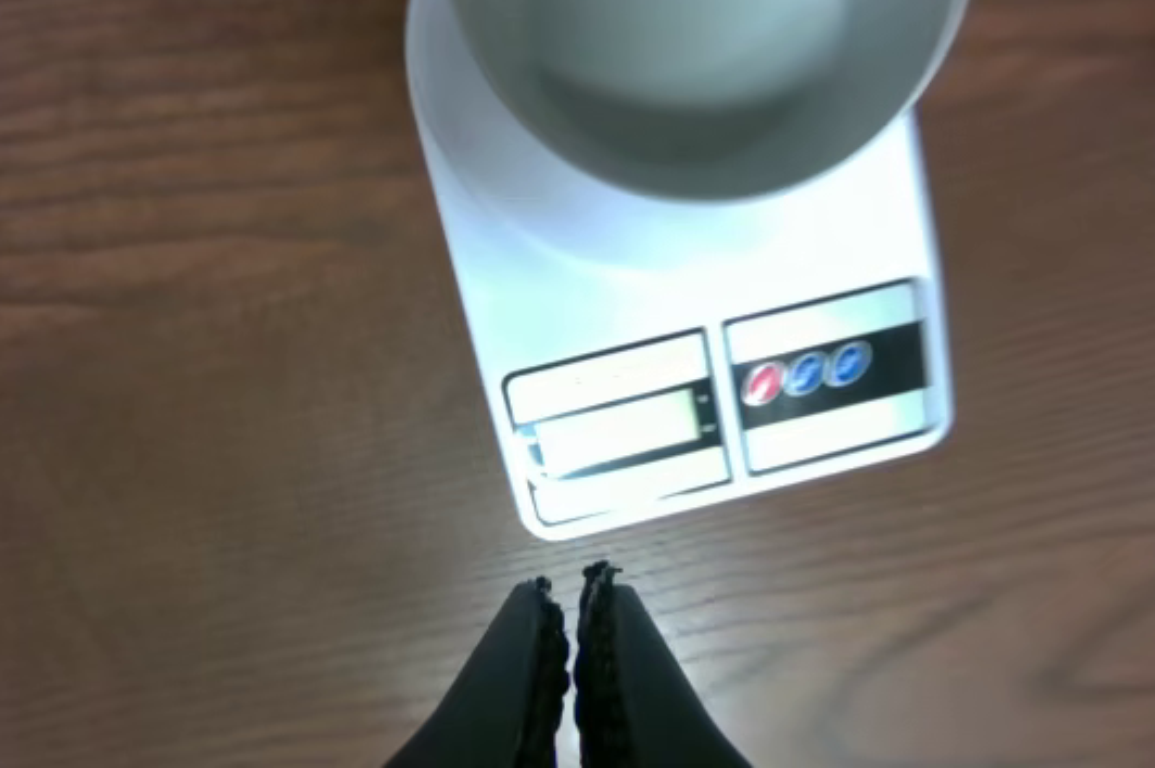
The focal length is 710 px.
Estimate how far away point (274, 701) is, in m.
0.258
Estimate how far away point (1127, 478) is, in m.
0.266
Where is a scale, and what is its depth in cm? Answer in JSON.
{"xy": [708, 335], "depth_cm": 22.9}
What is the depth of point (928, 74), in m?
0.159
